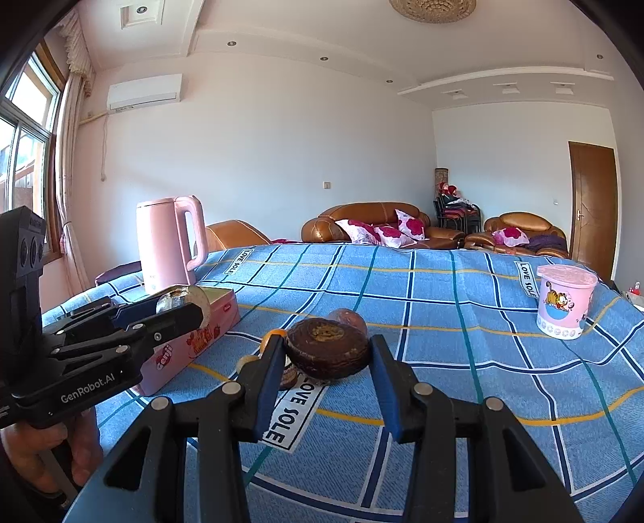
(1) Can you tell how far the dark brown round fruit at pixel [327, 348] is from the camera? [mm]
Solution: 106
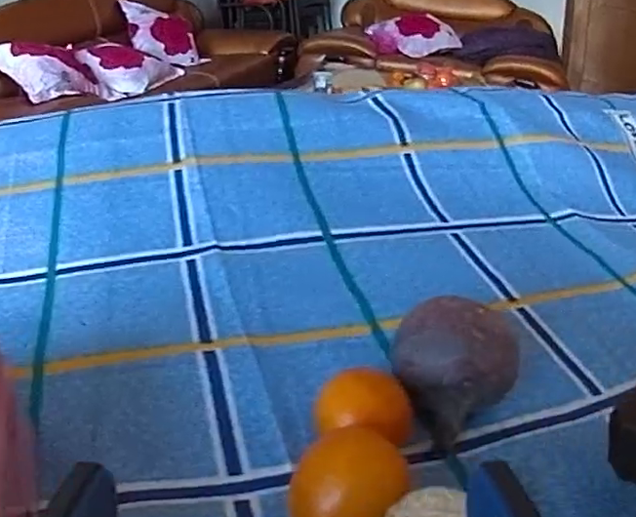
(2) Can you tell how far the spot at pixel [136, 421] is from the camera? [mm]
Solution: 217
